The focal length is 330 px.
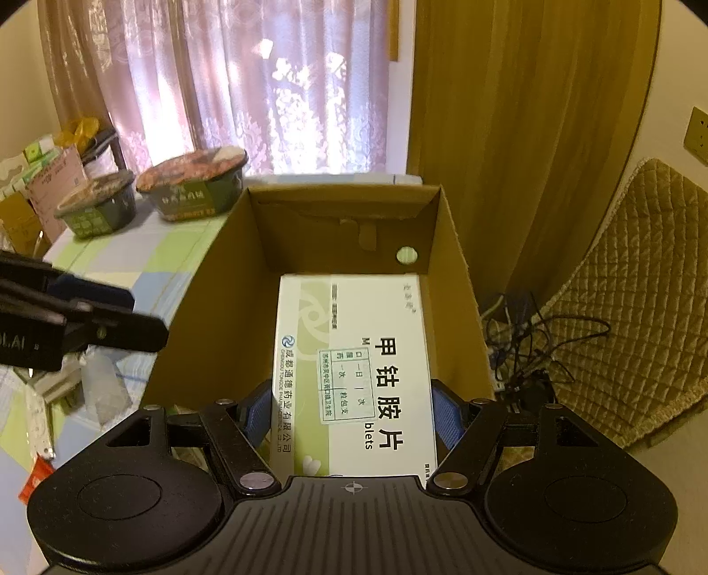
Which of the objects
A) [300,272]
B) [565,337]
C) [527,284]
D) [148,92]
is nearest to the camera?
[300,272]

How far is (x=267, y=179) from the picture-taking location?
58.8 centimetres

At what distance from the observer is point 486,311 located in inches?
29.79

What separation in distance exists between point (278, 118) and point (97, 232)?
3.312 feet

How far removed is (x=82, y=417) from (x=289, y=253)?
32.8cm

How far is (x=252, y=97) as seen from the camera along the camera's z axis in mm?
1140

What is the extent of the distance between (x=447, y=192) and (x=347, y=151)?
879mm

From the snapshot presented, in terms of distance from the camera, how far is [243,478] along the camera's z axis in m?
0.058

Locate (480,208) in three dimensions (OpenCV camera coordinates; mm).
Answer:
(269, -208, 625)

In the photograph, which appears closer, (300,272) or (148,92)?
(300,272)

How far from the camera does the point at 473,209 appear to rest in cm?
63.0

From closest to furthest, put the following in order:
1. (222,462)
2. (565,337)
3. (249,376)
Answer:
1. (222,462)
2. (249,376)
3. (565,337)

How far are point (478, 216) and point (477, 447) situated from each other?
65.9cm

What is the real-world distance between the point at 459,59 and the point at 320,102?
0.935 meters

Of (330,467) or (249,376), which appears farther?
(249,376)

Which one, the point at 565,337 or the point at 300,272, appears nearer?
the point at 300,272

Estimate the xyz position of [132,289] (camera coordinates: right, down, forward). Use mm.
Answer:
(-316, -31, 411)

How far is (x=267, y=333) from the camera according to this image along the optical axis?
1.171 ft

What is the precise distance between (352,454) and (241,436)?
0.148 feet

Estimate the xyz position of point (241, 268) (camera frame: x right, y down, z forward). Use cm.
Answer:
(-10.9, -4.3, 32.4)

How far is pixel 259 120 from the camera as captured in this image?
1.233 m

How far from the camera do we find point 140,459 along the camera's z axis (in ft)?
0.188

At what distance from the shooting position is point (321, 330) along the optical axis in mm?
126
